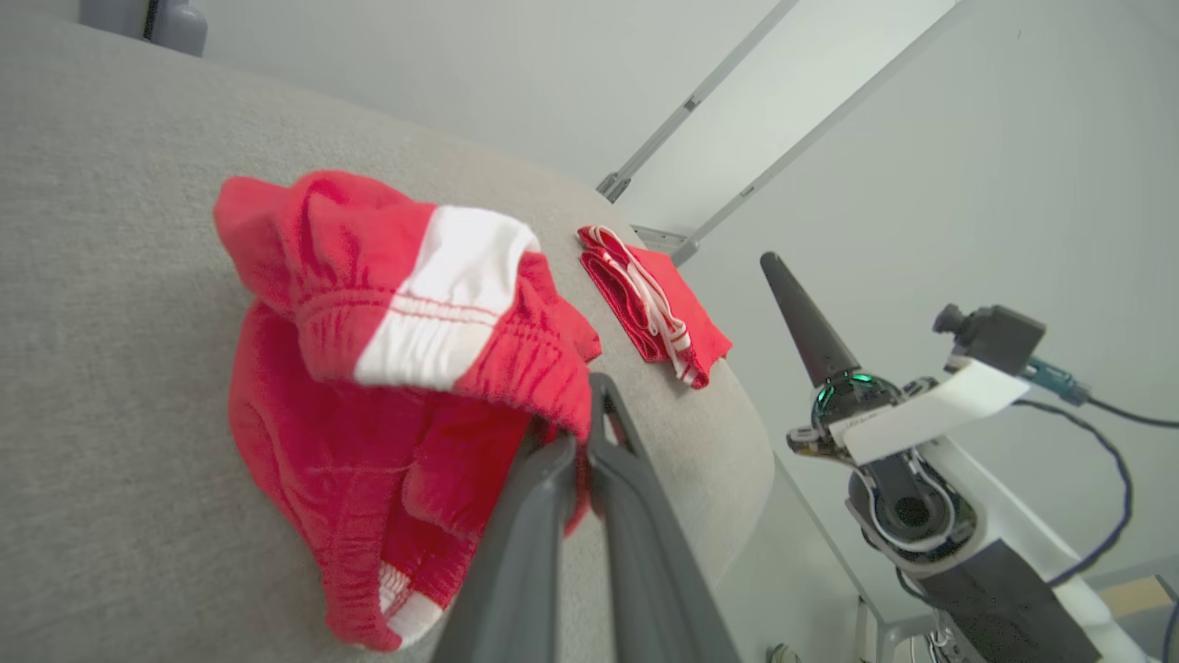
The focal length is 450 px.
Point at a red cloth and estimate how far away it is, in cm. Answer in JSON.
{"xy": [673, 332], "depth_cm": 43.1}
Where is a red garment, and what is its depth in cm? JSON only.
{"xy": [387, 461], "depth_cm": 12.4}
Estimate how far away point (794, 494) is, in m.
1.062
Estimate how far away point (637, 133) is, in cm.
115.7
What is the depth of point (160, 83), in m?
0.246
